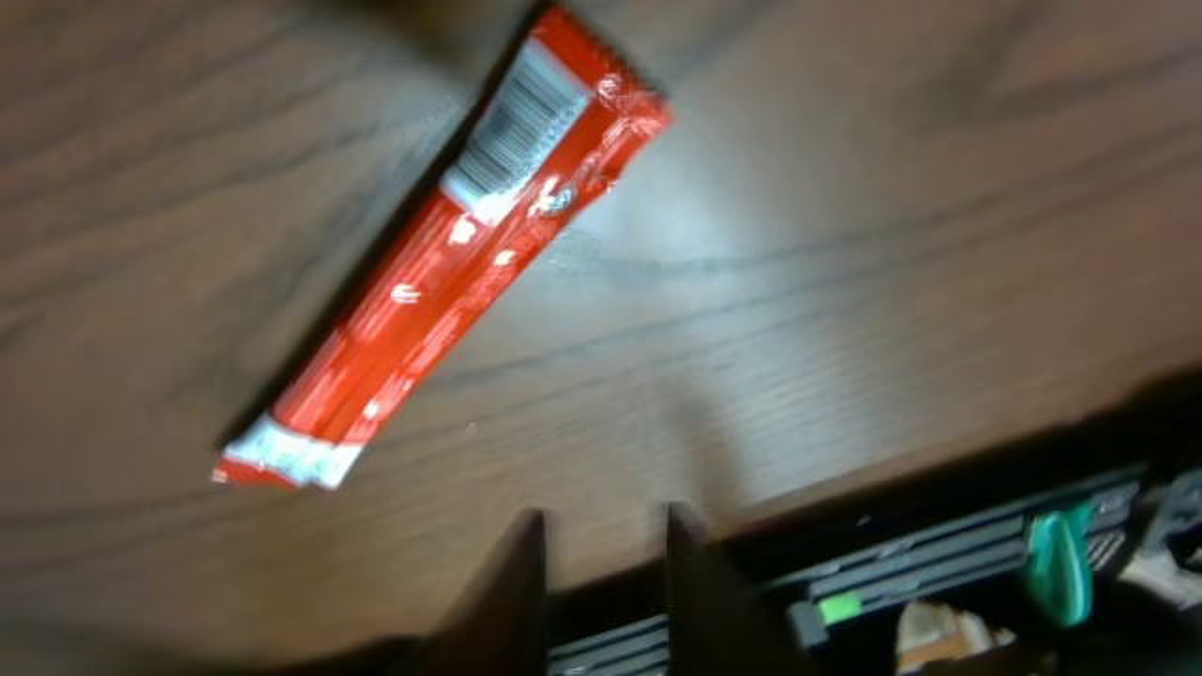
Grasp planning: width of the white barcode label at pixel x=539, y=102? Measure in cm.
1.4 centimetres.
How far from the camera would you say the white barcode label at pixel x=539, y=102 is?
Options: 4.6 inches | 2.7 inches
4.6 inches
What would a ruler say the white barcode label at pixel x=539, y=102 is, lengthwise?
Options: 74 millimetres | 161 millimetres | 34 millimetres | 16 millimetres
34 millimetres
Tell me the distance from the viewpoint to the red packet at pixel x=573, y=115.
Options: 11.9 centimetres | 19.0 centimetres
11.9 centimetres
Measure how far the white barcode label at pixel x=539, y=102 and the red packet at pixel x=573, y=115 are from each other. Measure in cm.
0.7 centimetres.
